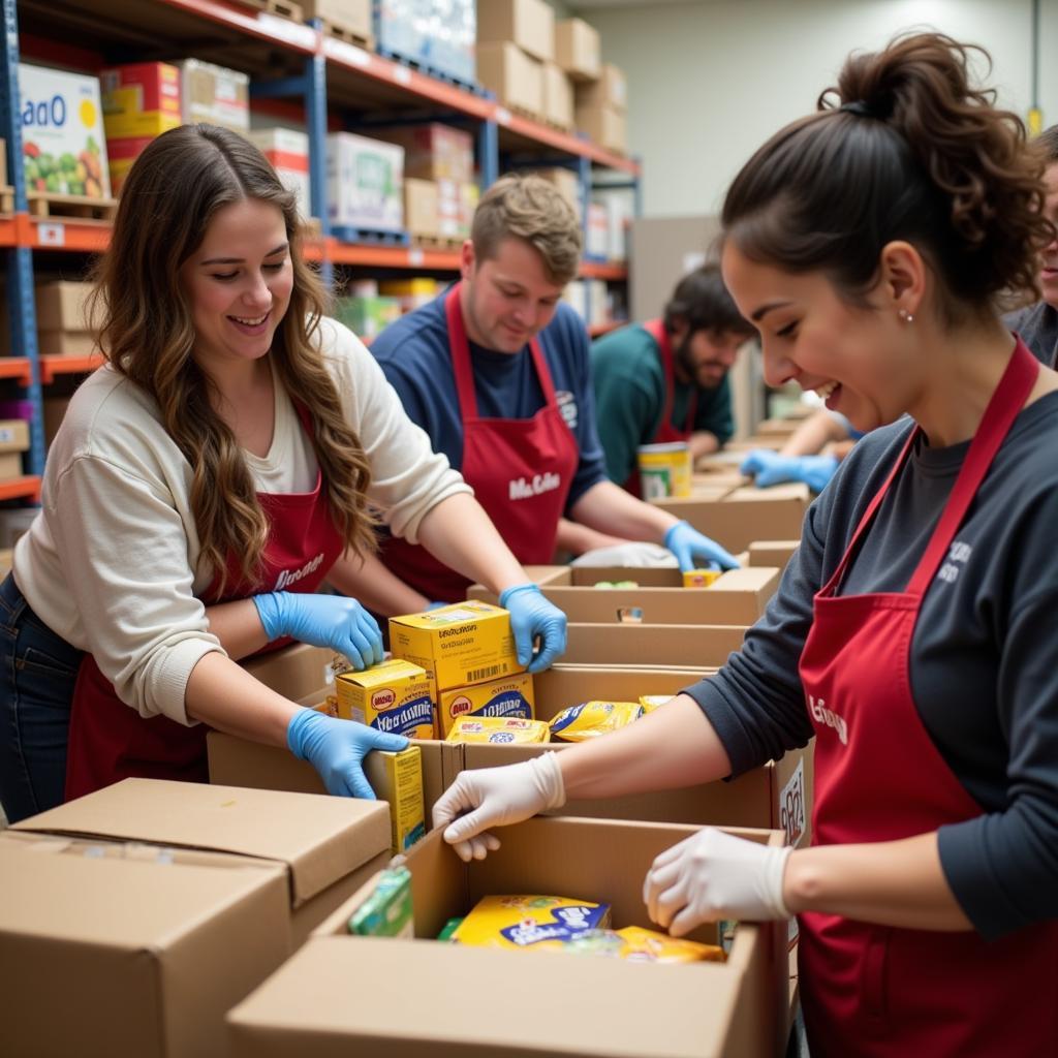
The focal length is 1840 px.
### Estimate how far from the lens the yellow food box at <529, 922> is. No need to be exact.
The estimated depth of the yellow food box at <529, 922> from the camera is 203 cm.

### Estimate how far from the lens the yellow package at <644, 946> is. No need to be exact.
The estimated depth of the yellow package at <644, 946> from the camera is 195 cm.

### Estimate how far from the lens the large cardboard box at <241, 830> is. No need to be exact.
The estimated depth of the large cardboard box at <241, 830> from the camera is 198 cm.

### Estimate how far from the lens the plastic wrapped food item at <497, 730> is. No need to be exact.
The estimated depth of the plastic wrapped food item at <497, 730> from the camera is 233 cm.

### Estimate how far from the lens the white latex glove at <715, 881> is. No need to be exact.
The estimated depth of the white latex glove at <715, 881> from the camera is 187 cm.

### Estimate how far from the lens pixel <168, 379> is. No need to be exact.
The estimated depth of pixel <168, 379> from the camera is 239 cm.

